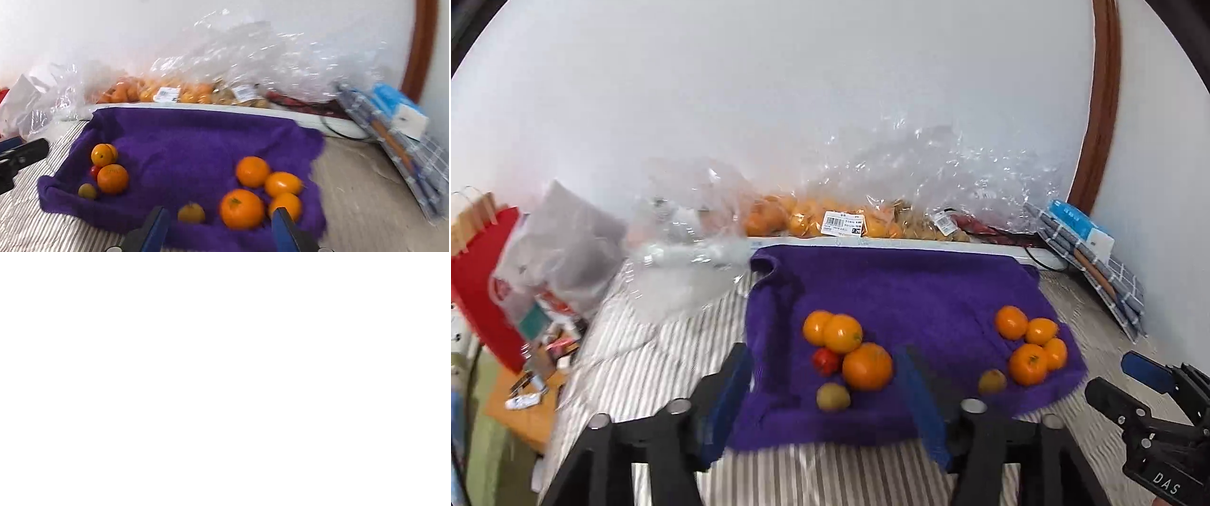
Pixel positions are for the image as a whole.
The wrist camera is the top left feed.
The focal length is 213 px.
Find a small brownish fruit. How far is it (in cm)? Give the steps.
Position in the image: (191, 213)
Edges: (177, 213), (204, 213)
Size in the image = 204 - 177 = 27 px
Actual size ≈ 2.8 cm
Depth = focal length * actual size / size in the image = 213 * 2.8 / 27 = 22.1 cm
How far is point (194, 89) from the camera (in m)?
0.405
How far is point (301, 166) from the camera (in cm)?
24.6
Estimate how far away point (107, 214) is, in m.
0.195
